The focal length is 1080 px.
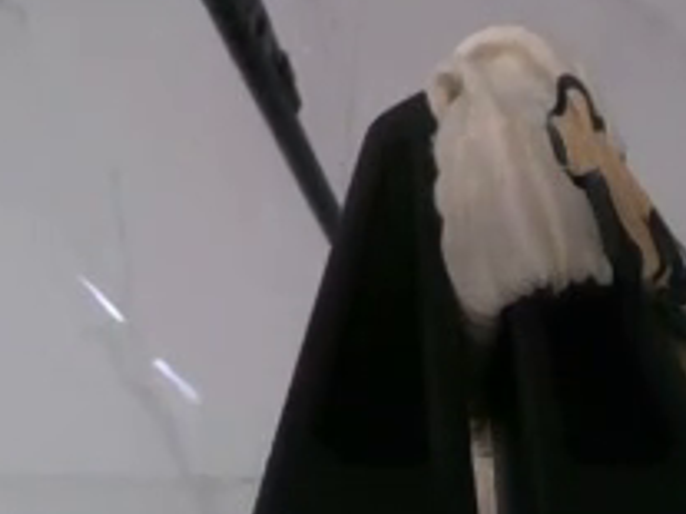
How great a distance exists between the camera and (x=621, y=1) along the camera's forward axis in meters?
1.38

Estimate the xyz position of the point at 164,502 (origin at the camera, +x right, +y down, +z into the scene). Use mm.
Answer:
(-195, 267, 1210)

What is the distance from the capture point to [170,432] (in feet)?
4.08

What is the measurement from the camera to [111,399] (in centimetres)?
127.9

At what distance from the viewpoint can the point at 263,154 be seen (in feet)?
4.55

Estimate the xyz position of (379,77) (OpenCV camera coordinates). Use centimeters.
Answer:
(5.0, -23.6, 140.1)

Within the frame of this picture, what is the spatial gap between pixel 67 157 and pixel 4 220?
0.12m

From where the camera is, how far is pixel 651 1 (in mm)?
1368

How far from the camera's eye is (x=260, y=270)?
1317mm

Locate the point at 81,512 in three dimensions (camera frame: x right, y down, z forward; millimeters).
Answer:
(-288, 281, 1222)

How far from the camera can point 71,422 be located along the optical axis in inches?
50.23

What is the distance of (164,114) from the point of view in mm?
1448

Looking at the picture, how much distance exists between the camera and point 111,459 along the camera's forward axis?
1244 mm
